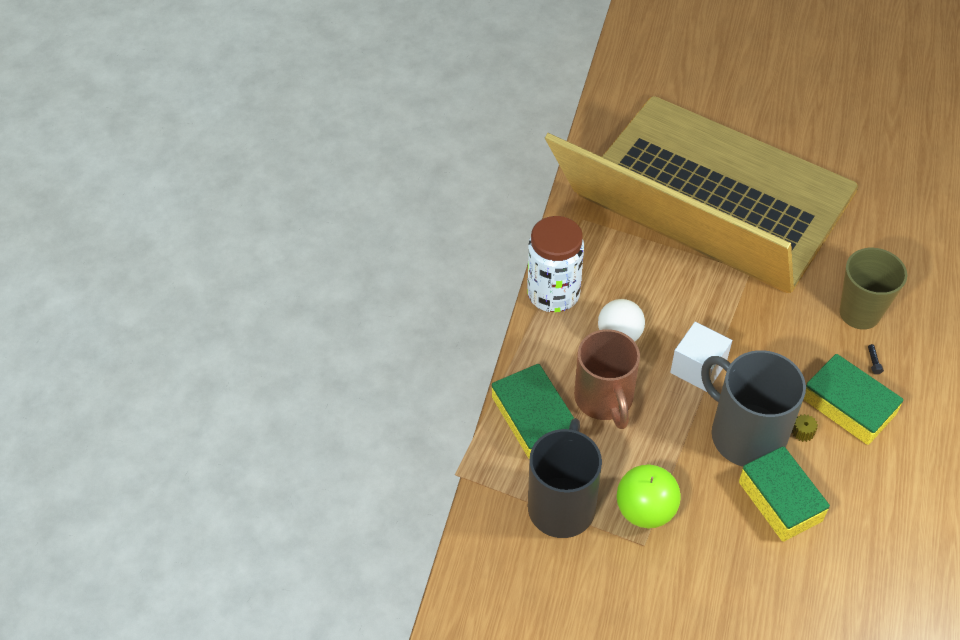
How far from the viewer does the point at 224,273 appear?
239.9cm

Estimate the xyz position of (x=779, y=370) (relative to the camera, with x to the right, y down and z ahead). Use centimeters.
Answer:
(33.8, 5.7, 140.2)

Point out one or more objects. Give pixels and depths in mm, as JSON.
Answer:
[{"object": "mug", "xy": [606, 362], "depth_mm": 1488}, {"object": "jar", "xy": [555, 264], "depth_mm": 1479}]

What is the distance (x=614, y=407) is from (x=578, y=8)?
1.617 metres

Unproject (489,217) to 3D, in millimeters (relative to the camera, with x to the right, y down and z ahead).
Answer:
(19, -204, 2474)

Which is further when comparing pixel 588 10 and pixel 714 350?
pixel 588 10

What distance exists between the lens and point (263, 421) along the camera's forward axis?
7.219 feet

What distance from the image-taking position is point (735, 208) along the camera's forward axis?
64.74 inches

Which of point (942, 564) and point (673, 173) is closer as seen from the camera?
point (942, 564)

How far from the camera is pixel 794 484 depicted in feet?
4.502

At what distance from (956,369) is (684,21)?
69.0cm

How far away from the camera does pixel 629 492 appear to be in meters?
1.346

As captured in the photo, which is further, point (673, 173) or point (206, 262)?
point (206, 262)

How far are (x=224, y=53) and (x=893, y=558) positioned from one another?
1.937m

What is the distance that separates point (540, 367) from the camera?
1475 millimetres

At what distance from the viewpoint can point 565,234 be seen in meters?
1.482

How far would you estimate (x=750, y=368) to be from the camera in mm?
1412

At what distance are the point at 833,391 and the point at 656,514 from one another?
27.8 centimetres
